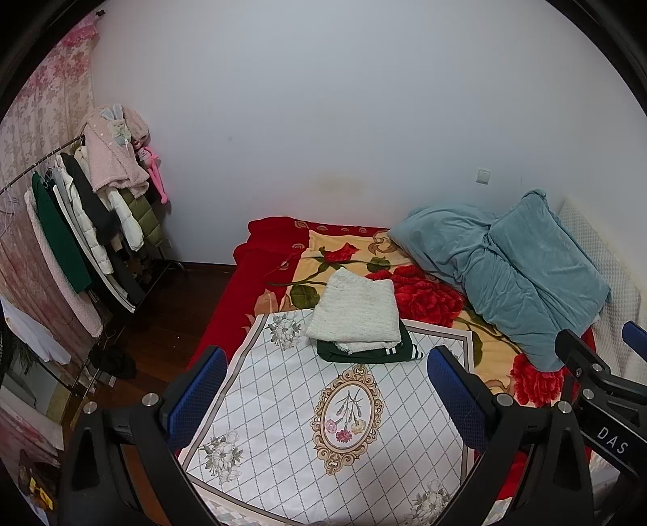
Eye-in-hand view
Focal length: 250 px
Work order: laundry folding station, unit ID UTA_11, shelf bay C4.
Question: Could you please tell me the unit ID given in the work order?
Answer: UTA_11

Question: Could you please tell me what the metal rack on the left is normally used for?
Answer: Hanging clothes

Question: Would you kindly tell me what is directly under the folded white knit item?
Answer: A folded dark green garment

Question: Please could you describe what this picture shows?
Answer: A bedroom corner with a rumpled teal cover and folded clothes on floral bedding, a full clothes rack by a pink patterned curtain, and black gripper jaws in the foreground.

Question: Measure how much further back the spot at pixel (x=216, y=203) is relative to the folded white knit garment located at (x=354, y=310). In centimetres, please. Roughly is fine. Just the number.
Answer: 63

